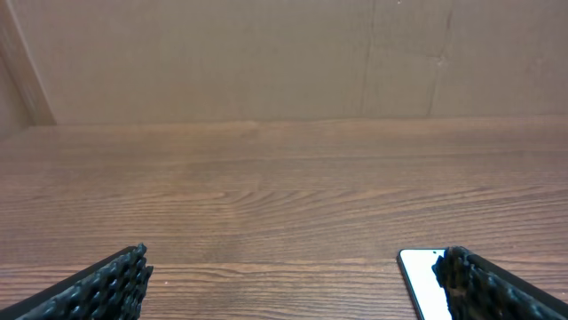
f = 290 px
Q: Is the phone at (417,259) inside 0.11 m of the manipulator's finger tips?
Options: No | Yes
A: No
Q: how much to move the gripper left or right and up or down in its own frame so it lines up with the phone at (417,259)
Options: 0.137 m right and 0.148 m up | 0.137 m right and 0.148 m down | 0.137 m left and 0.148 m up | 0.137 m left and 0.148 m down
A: 0.137 m right and 0.148 m down
